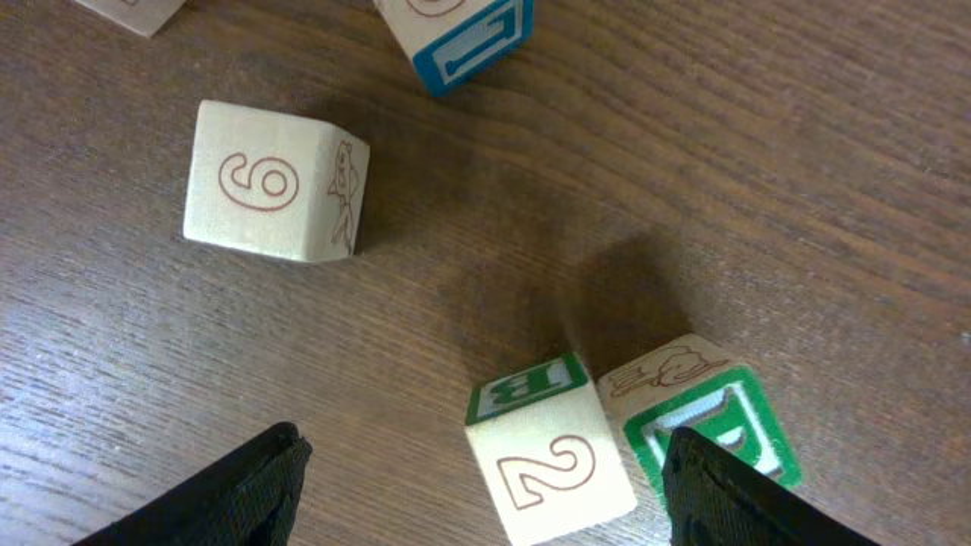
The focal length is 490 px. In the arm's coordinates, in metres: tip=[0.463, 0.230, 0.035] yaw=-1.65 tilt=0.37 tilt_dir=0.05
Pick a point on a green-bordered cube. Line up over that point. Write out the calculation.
Green-bordered cube: at (537, 429)
Going straight down, the gripper lands at: (483, 427)
Gap right in the image ~ 0.012 m
Gap up in the image ~ 0.000 m
Image right, in the arm's axes = (cos(yaw), sin(yaw)) = (cos(-1.65), sin(-1.65)) = (-0.079, -0.997)
Image up, in the arm's axes = (-sin(yaw), cos(yaw)) = (0.997, -0.079)
Move = gap right * image right + gap up * image up = 0.012 * (-0.079, -0.997) + 0.000 * (0.997, -0.079) = (-0.001, -0.012) m
Target = tip + move = (0.463, 0.230) + (-0.001, -0.012) = (0.462, 0.218) m
Distance to move = sqrt((-0.001)**2 + (-0.012)**2) = 0.012 m
Lined up to begin with (within 0.02 m)? 0.012 < 0.02, so yes
